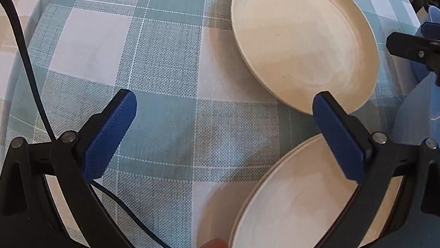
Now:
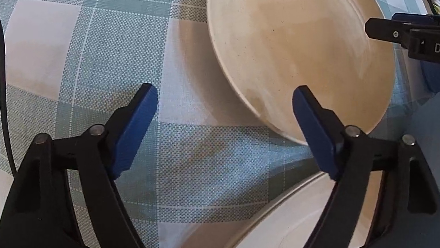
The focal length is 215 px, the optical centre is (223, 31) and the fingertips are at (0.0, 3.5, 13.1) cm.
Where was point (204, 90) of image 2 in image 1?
[231, 77]
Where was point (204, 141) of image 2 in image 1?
[230, 113]
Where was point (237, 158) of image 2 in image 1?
[257, 127]
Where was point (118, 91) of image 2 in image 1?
[165, 77]
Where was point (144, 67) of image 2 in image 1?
[185, 60]
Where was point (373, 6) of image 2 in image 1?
[359, 16]
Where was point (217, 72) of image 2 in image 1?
[241, 65]
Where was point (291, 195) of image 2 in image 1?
[289, 155]
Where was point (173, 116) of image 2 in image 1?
[207, 95]
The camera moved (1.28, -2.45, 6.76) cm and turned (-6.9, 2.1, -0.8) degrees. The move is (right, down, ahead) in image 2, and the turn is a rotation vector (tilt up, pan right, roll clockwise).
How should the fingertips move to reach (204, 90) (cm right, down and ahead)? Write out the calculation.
In image 1: (231, 77)
Lens distortion: small
With the camera's turn undone = (231, 77) rotated by (6.9, -2.1, 0.8) degrees = (223, 51)
Parallax in y = 51 - 90 = -39 px
Pixels from centre = 51 - 31 = 20 px
Depth = (focal length * move down - pixels from centre * move ahead) / parallax = (215 * (-2.45) - 20 * 6.76) / (-39) = (-526.75 - 135.2) / (-39) = -661.95 / (-39) = 17.0 cm
Right of the camera = (x - centre x) * depth / focal length = (204 - 223) * 17.0 / 215 = -1.5 cm
Down from the camera = (y - centre y) * depth / focal length = (90 - 31) * 17.0 / 215 = 4.7 cm
From the fingertips = (right, down, depth) - fingertips = (-1.5, 4.7, 17.0) - (0.0, 3.5, 13.1) = (-1.5, 1.2, 3.9) cm
Would closing now pinch that exact spot? no
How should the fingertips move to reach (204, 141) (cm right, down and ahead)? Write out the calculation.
In image 1: (230, 113)
Lens distortion: too large to triangulate
Depth ~ 14.4 cm
Right of the camera ~ -1.4 cm
Down from the camera ~ 8.1 cm
From the fingertips = (right, down, depth) - fingertips = (-1.4, 8.1, 14.4) - (0.0, 3.5, 13.1) = (-1.4, 4.6, 1.3) cm
Would closing now pinch that exact spot? no
